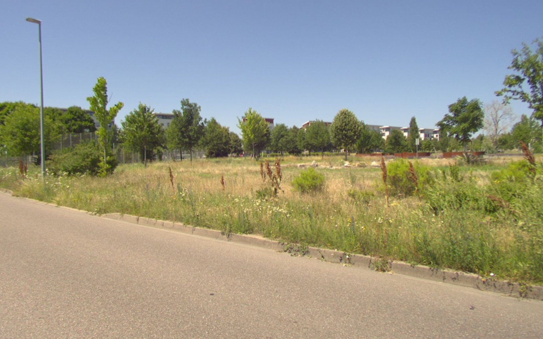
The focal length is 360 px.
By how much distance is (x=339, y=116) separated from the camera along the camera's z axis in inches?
2100

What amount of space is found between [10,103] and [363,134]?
74488 millimetres

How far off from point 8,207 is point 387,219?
1236cm

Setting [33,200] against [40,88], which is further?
[40,88]

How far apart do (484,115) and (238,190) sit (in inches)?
1010

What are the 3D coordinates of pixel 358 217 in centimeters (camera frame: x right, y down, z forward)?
(171, 92, 727)

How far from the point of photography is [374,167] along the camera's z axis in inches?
1204

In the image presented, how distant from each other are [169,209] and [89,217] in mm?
3041

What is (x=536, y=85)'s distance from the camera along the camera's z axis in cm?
1545

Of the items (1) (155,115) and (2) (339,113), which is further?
(2) (339,113)

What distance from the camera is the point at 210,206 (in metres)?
8.91

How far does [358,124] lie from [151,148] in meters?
34.7

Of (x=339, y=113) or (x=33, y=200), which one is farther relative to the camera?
(x=339, y=113)

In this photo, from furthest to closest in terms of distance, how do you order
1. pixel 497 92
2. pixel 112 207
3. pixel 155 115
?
pixel 155 115 → pixel 497 92 → pixel 112 207

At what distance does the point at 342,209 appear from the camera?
7404 mm

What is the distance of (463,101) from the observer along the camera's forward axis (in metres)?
30.9

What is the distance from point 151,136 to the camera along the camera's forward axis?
27356mm

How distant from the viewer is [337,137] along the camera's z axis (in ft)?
183

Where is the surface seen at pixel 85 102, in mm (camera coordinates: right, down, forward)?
(-9373, -3306, 17242)

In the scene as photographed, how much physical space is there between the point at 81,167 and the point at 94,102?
14.1 ft

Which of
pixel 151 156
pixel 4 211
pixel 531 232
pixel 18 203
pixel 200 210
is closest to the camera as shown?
pixel 531 232

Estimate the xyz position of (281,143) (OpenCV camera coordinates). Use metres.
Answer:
(2.01, -5.15, 73.32)

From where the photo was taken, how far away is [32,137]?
42.8 meters
